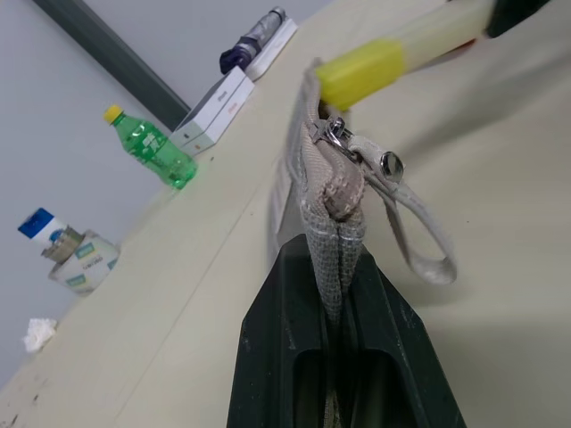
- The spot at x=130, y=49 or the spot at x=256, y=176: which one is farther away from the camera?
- the spot at x=130, y=49
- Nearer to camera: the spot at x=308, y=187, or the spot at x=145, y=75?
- the spot at x=308, y=187
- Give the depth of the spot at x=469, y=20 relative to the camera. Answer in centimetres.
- 15.4 cm
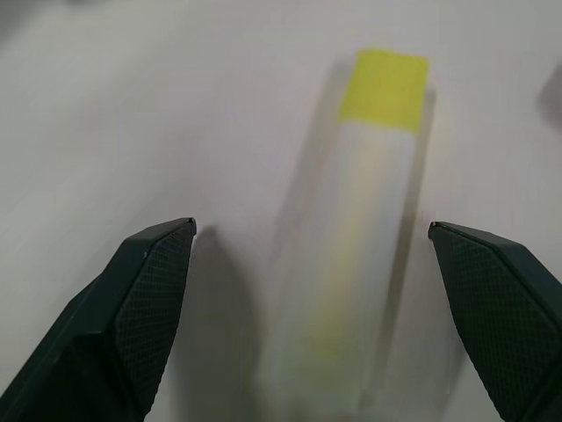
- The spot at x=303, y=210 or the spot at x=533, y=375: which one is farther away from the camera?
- the spot at x=303, y=210
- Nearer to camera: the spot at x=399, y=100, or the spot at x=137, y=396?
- the spot at x=137, y=396
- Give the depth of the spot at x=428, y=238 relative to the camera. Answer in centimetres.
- 9.9 cm
